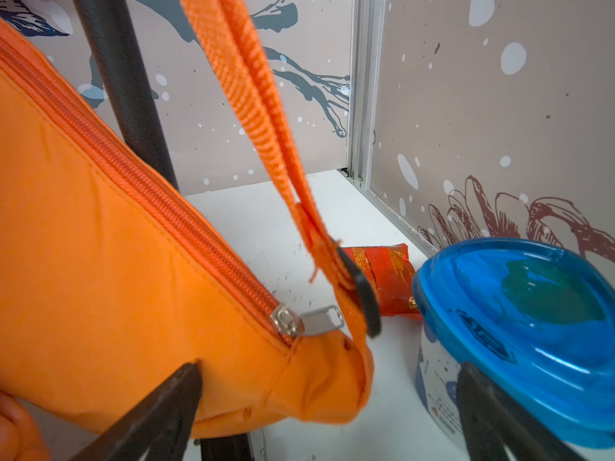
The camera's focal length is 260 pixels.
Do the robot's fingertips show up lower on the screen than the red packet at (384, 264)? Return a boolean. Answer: True
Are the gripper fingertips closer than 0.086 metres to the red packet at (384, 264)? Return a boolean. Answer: False
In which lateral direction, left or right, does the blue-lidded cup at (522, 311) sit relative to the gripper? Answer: Right
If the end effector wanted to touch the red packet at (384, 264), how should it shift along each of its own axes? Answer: Right: 58 millimetres, down: 64 millimetres and forward: 162 millimetres
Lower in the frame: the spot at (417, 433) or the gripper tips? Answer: The spot at (417, 433)
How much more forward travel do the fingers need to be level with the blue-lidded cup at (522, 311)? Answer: Approximately 47 millimetres
